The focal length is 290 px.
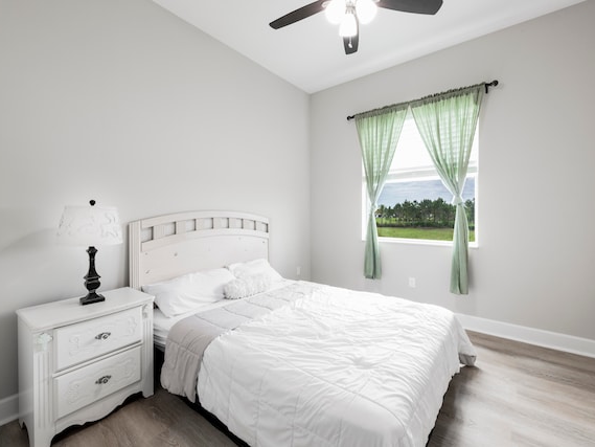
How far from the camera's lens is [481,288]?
9.76 ft

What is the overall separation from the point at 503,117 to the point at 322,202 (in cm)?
229

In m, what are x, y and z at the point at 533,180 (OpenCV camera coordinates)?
(2.24, -0.41, 2.68)

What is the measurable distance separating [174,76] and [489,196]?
327cm

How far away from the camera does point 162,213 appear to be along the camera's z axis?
257 cm

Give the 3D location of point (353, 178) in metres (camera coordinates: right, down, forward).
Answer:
(0.76, -0.61, 3.87)

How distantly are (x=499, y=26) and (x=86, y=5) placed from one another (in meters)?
3.56

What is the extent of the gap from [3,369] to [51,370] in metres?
0.55

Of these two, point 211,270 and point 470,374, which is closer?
point 470,374

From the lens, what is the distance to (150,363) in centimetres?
200

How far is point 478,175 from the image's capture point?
9.75 feet

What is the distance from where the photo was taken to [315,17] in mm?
2667

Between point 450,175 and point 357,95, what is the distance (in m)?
1.62

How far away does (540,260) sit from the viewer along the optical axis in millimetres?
2679

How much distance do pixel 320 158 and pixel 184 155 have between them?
6.73ft

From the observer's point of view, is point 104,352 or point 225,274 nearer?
point 104,352

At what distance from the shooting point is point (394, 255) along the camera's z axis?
11.6 feet

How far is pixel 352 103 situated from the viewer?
383 cm

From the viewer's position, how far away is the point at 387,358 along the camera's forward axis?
1462mm

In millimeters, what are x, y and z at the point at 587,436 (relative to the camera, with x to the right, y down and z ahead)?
(1630, 1194, 1587)

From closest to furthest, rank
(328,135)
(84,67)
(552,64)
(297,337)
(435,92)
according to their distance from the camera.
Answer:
(297,337)
(84,67)
(552,64)
(435,92)
(328,135)

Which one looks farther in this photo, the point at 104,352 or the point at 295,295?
the point at 295,295

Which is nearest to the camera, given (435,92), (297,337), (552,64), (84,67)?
(297,337)
